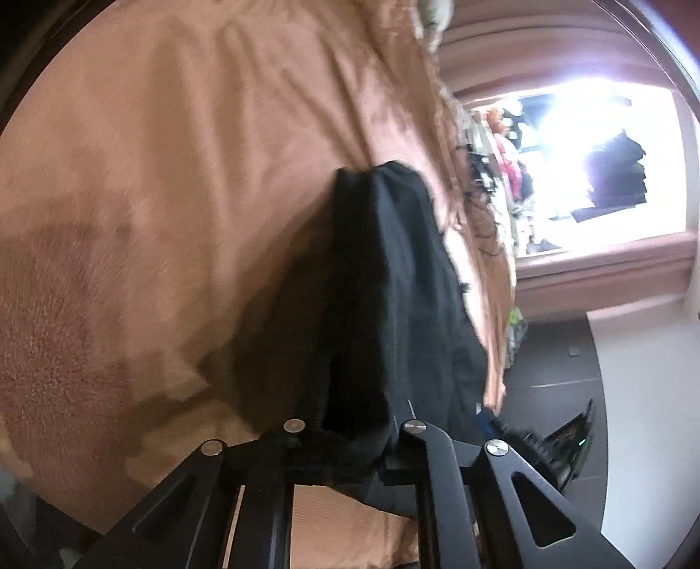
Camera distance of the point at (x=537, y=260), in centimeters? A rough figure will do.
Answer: 153 centimeters.
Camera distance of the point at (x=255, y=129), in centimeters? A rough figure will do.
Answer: 15 centimeters.
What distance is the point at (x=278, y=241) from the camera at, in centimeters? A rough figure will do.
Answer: 16 centimeters.
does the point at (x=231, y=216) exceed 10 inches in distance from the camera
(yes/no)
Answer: No.
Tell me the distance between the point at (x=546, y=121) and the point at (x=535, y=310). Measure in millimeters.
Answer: 1475 millimeters.
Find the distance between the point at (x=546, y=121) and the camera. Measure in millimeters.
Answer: 1204 millimeters.
